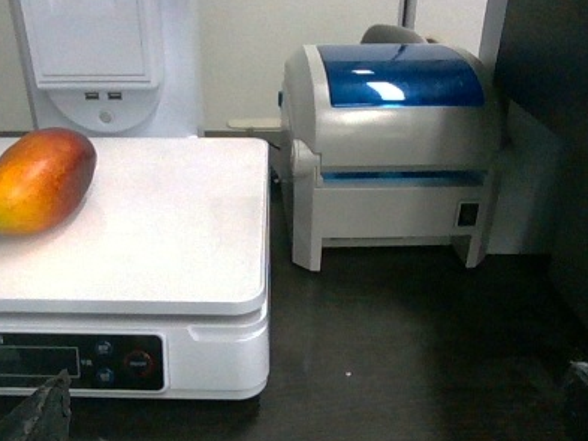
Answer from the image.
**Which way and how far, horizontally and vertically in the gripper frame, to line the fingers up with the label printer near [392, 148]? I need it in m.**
Move 0.096 m right and 0.096 m down.

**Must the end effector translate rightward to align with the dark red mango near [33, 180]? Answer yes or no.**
No

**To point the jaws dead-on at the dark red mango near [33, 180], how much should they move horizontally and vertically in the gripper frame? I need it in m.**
Go 0.157 m left and 0.082 m down.

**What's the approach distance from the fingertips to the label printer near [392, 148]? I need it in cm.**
38.9 cm along the approach axis.

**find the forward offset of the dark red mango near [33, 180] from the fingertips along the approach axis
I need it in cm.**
Still 28.7 cm.

